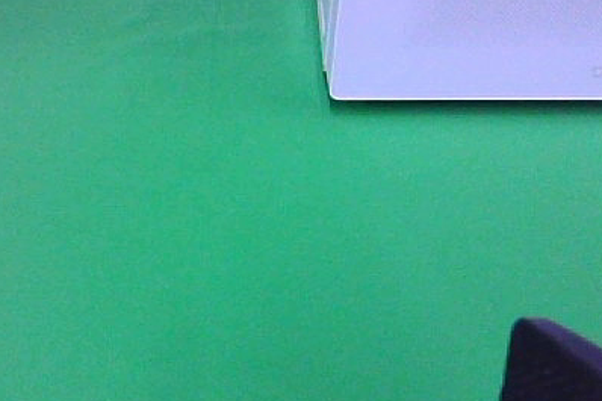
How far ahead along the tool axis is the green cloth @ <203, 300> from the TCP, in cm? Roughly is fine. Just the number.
29
